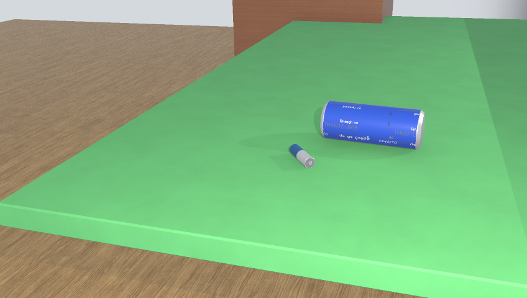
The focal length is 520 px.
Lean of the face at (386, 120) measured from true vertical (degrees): 37°
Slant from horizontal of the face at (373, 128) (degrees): 83°
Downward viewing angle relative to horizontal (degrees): 22°
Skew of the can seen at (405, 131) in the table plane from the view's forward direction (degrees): 68°
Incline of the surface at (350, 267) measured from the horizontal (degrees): 90°
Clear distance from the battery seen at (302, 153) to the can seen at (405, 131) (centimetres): 5.0 centimeters
